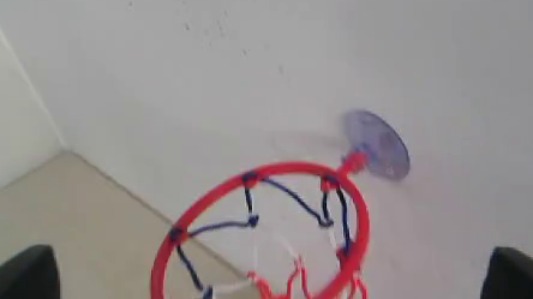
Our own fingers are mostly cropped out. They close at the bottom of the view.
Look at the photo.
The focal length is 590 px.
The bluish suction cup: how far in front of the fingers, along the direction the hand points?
6.0 inches

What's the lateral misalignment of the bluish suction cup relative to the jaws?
right: 1.9 inches

